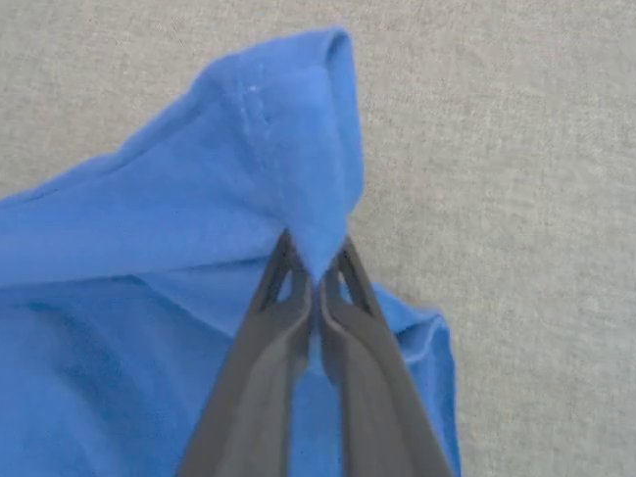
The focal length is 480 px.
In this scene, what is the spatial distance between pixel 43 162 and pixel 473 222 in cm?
19.1

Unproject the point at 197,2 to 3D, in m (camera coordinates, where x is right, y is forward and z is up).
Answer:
(-0.059, 0.223, 0.115)

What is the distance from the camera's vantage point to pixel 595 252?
0.614 feet

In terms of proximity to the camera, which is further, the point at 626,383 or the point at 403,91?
the point at 403,91

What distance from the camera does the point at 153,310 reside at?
18.6cm

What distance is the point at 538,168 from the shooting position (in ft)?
0.639

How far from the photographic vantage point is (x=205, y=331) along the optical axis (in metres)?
0.181

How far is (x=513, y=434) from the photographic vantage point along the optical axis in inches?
7.08

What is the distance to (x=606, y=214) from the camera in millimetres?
189

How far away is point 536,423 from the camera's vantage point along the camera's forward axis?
18.0 cm

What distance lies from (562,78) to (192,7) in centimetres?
17.1

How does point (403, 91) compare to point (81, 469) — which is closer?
point (81, 469)

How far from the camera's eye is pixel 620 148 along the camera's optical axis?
194mm

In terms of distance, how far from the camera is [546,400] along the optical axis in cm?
18.0

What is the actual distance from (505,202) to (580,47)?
7.9cm

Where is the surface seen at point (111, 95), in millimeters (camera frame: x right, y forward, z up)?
(-97, 216, 67)

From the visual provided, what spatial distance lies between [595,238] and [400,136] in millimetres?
84

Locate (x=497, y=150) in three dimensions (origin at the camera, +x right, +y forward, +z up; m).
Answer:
(0.073, 0.197, 0.036)

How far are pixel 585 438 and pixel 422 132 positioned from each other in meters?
0.126

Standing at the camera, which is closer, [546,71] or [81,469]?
[81,469]

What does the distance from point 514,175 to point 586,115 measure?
0.041 metres
